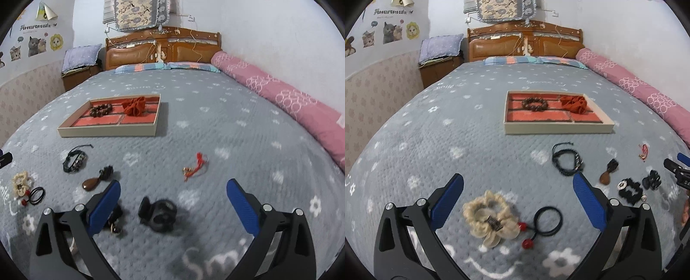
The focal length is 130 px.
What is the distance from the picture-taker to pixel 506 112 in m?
0.387

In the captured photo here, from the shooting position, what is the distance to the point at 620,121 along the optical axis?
404 millimetres

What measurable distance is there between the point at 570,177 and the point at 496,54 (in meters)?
1.855

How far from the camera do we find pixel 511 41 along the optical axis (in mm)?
1524

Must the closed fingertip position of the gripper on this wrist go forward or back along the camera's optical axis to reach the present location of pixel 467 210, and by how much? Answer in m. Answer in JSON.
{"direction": "forward", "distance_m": 0.027}

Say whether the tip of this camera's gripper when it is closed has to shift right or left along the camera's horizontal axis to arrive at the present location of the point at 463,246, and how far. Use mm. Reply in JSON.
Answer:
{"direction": "left", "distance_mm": 75}

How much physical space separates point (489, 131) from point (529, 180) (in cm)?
17.4

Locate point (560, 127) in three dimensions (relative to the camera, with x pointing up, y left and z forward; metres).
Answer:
(0.025, -0.109, 0.329)

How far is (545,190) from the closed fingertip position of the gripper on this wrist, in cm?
11.8

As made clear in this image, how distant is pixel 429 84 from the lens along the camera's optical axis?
5.073 ft

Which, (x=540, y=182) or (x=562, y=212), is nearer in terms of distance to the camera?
(x=562, y=212)

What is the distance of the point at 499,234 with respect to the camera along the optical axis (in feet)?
0.465

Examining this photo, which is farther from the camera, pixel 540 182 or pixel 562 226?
pixel 540 182

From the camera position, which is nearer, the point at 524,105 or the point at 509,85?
the point at 524,105

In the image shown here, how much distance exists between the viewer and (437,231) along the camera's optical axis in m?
0.140

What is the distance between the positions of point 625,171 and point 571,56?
192.8 cm

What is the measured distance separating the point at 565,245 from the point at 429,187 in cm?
25.5

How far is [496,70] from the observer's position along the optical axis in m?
1.010

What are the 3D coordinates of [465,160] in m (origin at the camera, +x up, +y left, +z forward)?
(-0.049, 0.111, 0.268)

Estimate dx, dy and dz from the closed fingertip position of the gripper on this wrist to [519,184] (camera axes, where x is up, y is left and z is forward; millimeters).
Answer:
(-50, -5, 99)

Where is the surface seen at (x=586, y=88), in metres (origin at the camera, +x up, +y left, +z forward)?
(0.291, -0.410, 0.688)

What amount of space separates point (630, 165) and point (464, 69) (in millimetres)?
1478

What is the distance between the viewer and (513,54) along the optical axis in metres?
1.599

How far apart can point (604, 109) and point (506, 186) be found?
0.505m

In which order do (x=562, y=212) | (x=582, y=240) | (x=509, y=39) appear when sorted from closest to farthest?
(x=582, y=240)
(x=562, y=212)
(x=509, y=39)

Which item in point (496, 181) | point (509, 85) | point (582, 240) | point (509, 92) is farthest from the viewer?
point (509, 85)

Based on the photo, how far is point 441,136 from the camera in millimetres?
324
